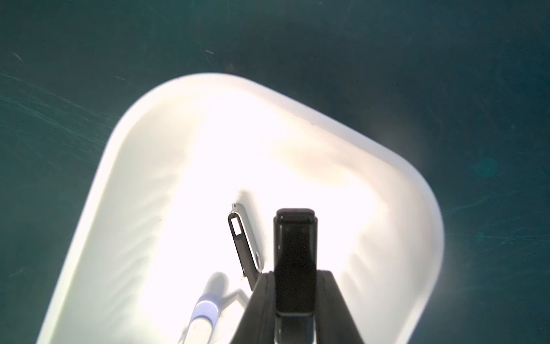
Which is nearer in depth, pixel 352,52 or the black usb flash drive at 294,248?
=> The black usb flash drive at 294,248
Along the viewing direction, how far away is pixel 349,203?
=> Approx. 0.166 m
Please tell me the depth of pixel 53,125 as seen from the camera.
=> Approx. 0.159 m
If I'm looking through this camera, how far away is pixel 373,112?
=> Approx. 0.161 m
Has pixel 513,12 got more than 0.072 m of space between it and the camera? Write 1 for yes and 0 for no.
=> 1
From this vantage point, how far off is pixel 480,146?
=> Approx. 0.166 m
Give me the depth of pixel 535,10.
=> Approx. 0.152 m
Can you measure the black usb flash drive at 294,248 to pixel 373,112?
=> Approx. 0.123 m
